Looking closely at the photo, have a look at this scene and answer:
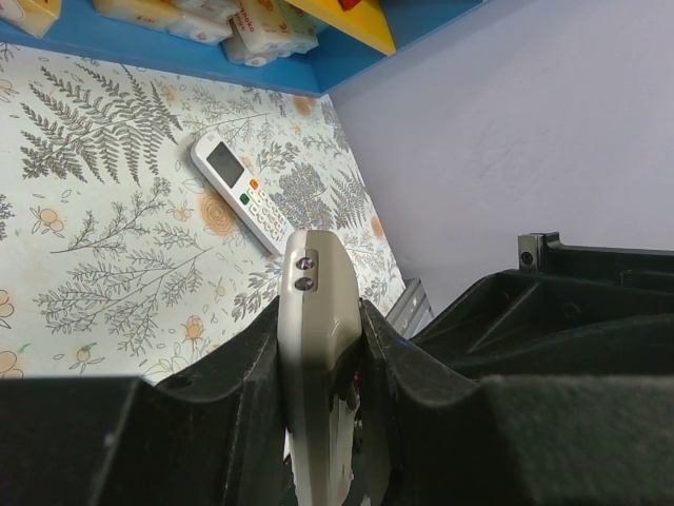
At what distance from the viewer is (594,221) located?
0.64m

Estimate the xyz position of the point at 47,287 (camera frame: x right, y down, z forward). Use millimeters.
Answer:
(-176, 19, 256)

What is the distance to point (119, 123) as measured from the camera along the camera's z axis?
1.091ft

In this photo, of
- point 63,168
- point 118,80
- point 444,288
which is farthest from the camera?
point 444,288

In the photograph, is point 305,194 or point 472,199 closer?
point 305,194

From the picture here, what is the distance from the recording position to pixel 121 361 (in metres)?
0.28

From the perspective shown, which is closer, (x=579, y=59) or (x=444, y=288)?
(x=579, y=59)

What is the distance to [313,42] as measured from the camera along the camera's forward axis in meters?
0.54

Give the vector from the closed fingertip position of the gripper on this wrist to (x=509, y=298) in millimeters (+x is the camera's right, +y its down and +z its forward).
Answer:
(77, 0, 23)

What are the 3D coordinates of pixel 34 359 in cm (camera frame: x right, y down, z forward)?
(-17.3, 6.0, 23.9)

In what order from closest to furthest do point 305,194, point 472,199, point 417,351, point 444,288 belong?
1. point 417,351
2. point 305,194
3. point 472,199
4. point 444,288

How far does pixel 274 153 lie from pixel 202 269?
20.6cm

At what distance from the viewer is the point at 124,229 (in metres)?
0.31

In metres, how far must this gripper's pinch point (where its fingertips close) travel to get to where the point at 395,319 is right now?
0.54

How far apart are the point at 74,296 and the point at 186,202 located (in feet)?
0.44

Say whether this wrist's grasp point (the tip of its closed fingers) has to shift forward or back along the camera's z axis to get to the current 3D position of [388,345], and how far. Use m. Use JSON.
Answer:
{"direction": "back", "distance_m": 0.051}

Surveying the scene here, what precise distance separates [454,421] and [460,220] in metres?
0.72

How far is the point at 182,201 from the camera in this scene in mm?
367

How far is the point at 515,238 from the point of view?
694 millimetres

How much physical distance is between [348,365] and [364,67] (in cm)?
58.0

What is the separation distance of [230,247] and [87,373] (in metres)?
0.17

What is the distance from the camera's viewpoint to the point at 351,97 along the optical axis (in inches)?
28.95

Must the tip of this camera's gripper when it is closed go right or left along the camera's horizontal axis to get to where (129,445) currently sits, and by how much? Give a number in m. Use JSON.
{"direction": "left", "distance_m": 0.016}

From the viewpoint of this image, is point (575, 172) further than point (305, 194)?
Yes

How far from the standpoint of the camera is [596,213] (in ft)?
2.07

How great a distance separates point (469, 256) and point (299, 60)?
1.424 ft

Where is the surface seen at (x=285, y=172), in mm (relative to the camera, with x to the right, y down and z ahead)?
(-54, -106, 520)
